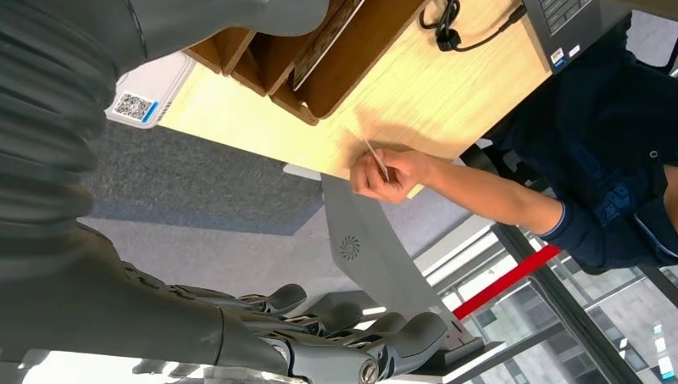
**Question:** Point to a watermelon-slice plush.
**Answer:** I don't see the watermelon-slice plush anywhere in the frame.

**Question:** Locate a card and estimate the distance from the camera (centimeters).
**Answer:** (376, 158), 44.4 cm

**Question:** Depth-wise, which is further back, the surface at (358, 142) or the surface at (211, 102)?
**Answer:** the surface at (358, 142)

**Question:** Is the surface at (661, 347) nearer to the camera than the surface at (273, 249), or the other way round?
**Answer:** the surface at (273, 249)

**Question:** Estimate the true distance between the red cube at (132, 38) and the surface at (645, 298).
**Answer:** I don't see a red cube.

